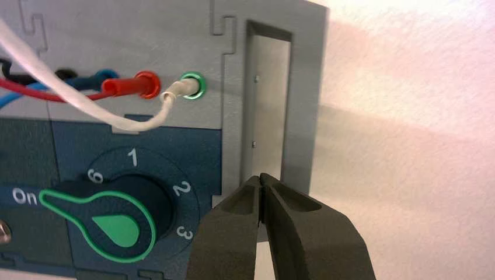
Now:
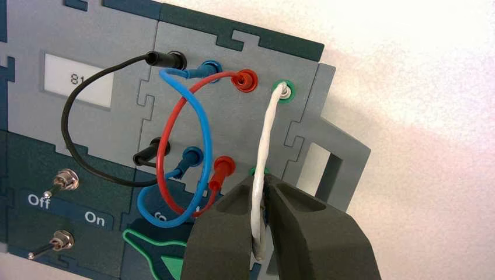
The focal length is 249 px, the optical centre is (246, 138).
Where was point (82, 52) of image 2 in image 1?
out of view
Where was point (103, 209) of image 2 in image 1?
[30, 181]
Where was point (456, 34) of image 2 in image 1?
out of view
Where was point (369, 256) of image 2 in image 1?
on the gripper
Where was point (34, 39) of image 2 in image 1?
out of view
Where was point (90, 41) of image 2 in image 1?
out of view
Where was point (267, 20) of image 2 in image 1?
out of view
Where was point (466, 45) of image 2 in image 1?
out of view
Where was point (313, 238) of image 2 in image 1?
on the gripper
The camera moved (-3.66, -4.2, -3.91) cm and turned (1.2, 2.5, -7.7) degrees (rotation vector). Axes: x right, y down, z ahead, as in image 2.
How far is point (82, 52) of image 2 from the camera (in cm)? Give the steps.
In image 1: out of view, so can't triangulate
Depth by eye ≈ 16.3 cm
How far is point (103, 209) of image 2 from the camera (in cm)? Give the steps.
In image 1: (30, 181)
Lens distortion: small
Without the rotation = (30, 181) rotated by (-1.2, -2.5, 7.7) degrees = (5, 157)
Parallax in x = 5 - 103 = -98 px
Pixels from centre = 5 - 246 = -241 px
Depth = (focal length * move right - pixels from centre * move ahead) / parallax = (249 * (-3.66) - (-241) * (-3.91)) / (-98) = (-911.34 - 942.31) / (-98) = -1853.65 / (-98) = 18.9 cm
